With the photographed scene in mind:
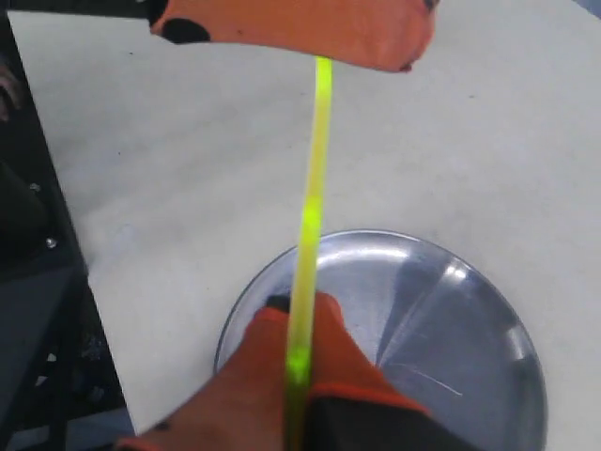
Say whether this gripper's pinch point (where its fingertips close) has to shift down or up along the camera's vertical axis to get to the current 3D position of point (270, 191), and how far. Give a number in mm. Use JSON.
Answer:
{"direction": "up", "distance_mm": 49}

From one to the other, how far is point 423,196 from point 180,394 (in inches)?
11.49

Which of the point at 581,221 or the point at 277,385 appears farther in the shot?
the point at 581,221

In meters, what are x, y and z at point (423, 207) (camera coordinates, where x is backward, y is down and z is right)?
(-0.468, 0.000, 0.125)

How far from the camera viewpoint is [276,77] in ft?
1.90

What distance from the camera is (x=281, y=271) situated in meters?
0.42

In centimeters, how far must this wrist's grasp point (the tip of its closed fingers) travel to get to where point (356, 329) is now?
29.6

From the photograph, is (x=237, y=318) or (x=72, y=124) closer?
(x=237, y=318)

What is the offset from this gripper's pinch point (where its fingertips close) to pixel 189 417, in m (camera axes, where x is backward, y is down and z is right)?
(0.055, -0.002, -0.015)

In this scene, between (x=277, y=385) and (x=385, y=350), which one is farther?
(x=385, y=350)

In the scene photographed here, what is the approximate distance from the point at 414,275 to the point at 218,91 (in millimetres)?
325

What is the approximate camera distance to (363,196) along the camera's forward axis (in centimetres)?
47.7

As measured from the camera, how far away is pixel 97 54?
617 mm

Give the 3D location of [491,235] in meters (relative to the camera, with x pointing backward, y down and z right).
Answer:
(-0.448, 0.027, 0.185)

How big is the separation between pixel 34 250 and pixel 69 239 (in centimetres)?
3.1

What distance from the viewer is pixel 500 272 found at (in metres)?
0.43

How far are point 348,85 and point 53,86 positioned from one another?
370 millimetres

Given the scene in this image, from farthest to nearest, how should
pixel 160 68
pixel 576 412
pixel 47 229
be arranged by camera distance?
pixel 160 68 > pixel 47 229 > pixel 576 412

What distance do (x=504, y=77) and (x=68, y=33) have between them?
0.58 m

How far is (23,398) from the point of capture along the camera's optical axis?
399 mm

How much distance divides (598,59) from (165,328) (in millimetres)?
585

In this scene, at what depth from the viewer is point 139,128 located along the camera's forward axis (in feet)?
1.78

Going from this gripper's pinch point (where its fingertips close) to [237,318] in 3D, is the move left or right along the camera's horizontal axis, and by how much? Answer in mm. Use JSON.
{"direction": "left", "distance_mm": 53}

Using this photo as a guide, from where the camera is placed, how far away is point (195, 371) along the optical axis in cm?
39.0

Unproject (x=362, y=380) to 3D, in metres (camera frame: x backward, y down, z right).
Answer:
(-0.078, 0.029, 0.011)

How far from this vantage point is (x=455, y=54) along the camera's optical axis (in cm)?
58.6

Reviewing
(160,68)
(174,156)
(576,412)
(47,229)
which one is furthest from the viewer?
(160,68)
